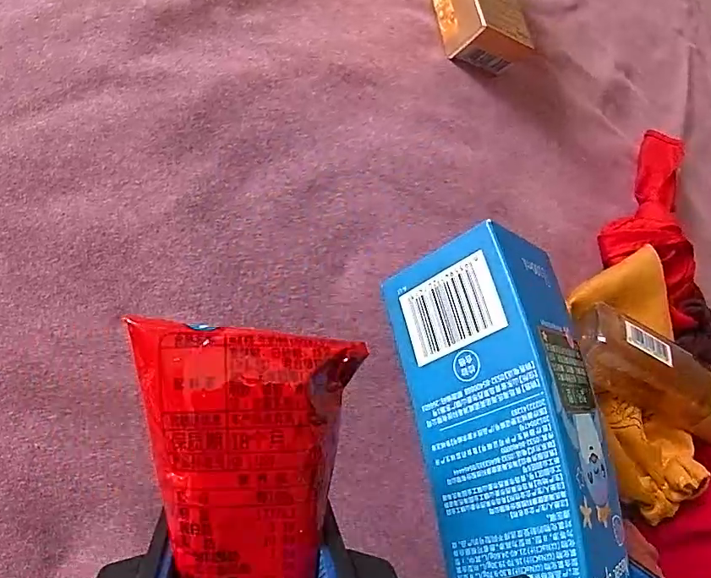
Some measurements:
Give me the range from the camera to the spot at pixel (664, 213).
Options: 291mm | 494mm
291mm
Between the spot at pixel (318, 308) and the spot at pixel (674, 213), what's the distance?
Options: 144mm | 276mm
276mm
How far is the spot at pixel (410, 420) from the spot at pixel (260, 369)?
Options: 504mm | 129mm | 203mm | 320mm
129mm
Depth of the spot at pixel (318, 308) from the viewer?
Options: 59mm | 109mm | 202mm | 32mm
202mm
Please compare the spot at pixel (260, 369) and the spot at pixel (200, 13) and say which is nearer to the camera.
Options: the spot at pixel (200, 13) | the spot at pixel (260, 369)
the spot at pixel (260, 369)
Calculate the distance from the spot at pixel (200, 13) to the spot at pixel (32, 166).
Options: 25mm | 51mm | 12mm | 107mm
107mm
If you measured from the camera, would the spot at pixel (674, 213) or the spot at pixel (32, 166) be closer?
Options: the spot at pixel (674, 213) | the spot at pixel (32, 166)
the spot at pixel (32, 166)
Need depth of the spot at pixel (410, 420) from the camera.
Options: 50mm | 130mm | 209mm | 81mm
209mm
